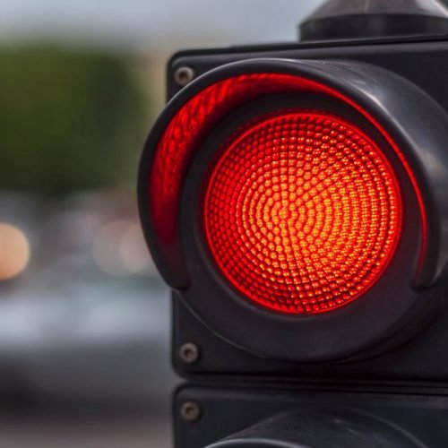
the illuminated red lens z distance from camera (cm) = 192
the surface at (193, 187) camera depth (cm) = 194
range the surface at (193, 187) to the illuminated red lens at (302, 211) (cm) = 11
